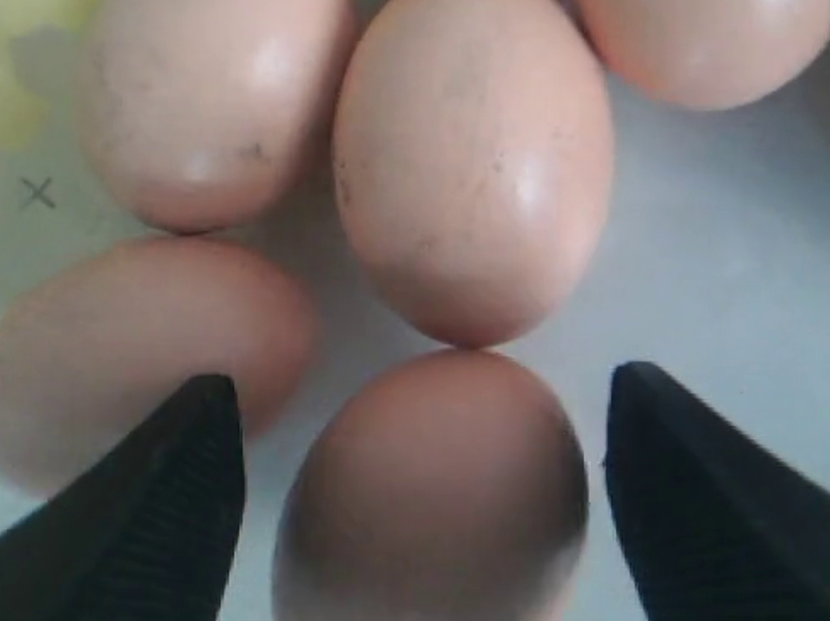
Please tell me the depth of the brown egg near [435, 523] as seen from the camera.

10.0 centimetres

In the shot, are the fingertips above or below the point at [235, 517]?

above

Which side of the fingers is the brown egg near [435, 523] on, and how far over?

right: 0.1 centimetres

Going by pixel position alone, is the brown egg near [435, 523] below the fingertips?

yes

